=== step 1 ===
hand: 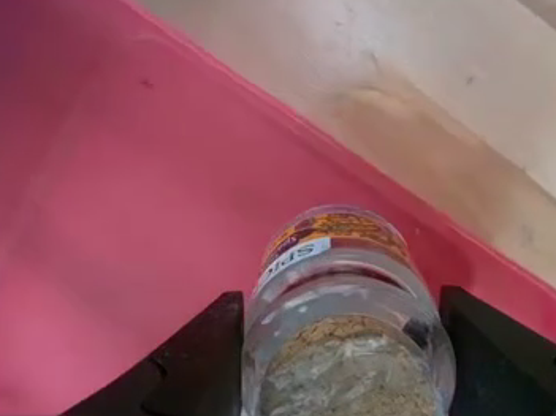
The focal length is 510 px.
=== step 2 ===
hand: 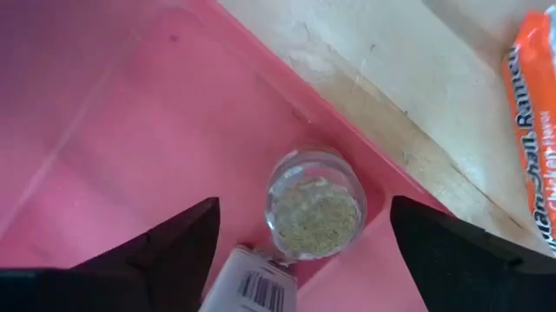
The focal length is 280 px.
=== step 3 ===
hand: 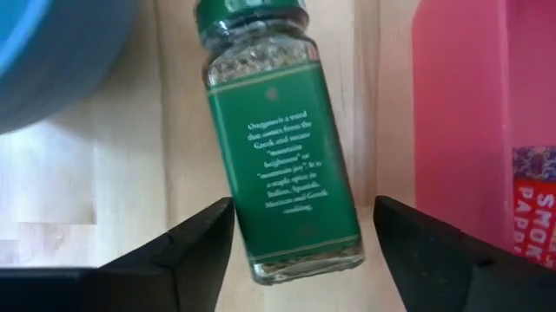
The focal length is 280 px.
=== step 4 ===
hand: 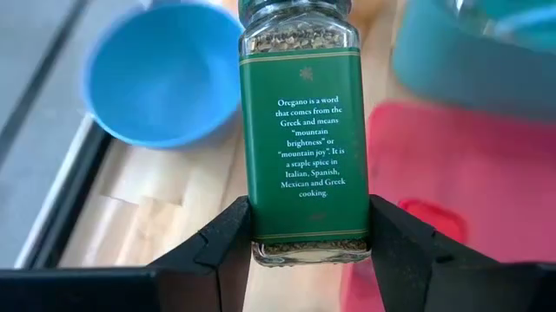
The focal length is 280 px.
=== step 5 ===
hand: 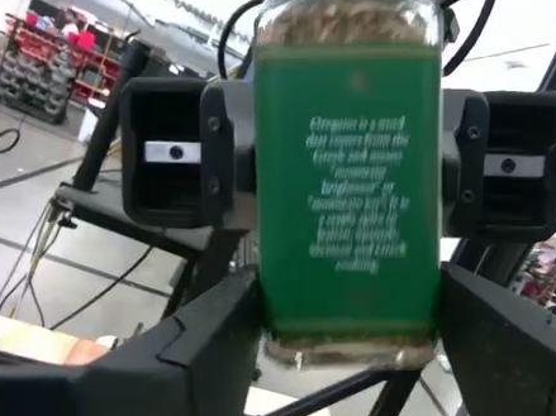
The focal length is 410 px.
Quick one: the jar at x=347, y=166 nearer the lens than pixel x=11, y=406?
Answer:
Nope.
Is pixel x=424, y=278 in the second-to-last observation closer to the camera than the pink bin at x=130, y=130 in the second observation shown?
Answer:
Yep.
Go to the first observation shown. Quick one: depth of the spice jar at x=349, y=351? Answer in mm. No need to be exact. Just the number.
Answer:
81
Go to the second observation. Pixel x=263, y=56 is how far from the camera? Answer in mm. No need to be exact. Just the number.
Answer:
146
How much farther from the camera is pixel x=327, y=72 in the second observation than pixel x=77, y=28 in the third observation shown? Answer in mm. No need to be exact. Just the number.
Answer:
51
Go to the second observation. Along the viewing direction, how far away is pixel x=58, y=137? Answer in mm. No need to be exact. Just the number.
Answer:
164
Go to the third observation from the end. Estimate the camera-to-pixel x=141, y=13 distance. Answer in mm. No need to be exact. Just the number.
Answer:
134
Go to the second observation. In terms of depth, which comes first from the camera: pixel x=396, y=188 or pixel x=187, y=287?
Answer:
pixel x=187, y=287
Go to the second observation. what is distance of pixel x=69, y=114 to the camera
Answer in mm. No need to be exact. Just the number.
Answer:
160
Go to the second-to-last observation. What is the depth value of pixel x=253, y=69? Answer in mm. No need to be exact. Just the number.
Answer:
94
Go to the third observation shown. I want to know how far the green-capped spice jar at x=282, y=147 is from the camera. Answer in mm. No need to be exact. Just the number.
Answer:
87
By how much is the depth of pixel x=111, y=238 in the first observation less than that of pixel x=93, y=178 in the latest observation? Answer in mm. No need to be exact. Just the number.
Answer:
905
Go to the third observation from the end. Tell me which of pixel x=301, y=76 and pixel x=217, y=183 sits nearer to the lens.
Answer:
pixel x=301, y=76
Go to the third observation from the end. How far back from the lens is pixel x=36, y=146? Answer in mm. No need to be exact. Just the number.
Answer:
139
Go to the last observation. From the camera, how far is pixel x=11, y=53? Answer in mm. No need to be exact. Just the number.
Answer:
4804
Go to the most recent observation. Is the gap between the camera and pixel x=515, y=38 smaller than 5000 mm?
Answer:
Yep.
